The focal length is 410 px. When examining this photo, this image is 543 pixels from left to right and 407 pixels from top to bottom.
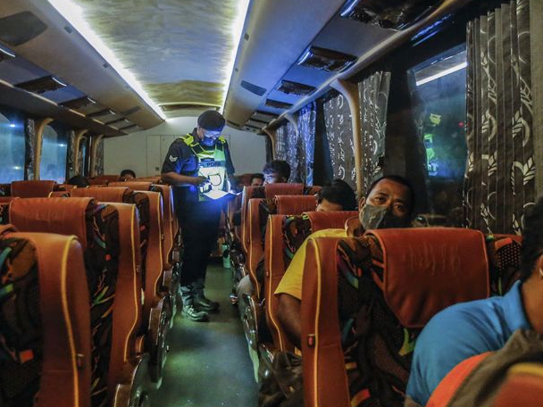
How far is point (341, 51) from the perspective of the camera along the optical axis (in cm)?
433

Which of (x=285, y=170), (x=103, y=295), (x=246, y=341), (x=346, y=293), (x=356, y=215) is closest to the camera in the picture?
(x=346, y=293)

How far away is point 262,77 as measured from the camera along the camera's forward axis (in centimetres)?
611

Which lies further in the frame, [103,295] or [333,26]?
[333,26]

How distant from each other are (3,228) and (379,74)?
4334 mm

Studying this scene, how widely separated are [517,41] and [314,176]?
223 inches

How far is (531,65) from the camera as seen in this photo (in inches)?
99.2

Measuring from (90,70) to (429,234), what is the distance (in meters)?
5.63

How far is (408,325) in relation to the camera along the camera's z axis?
131cm

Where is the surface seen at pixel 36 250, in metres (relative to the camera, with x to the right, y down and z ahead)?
(-0.55, 0.11, 0.93)

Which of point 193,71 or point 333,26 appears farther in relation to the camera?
point 193,71

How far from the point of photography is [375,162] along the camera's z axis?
4750 millimetres

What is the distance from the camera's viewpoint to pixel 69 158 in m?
10.4

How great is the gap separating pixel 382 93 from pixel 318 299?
380 cm

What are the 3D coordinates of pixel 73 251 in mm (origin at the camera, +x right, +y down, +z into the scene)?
(-470, 113, 953)

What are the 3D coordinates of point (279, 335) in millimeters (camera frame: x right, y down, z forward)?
(43, 740, 2330)

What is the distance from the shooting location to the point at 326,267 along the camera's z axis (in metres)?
1.26

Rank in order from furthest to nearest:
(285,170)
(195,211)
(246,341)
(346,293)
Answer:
1. (285,170)
2. (195,211)
3. (246,341)
4. (346,293)

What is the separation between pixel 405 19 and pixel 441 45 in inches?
31.1

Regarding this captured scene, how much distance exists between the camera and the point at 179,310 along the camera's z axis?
14.7 ft

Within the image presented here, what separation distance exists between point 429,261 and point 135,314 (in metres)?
1.41

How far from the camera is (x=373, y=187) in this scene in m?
2.38
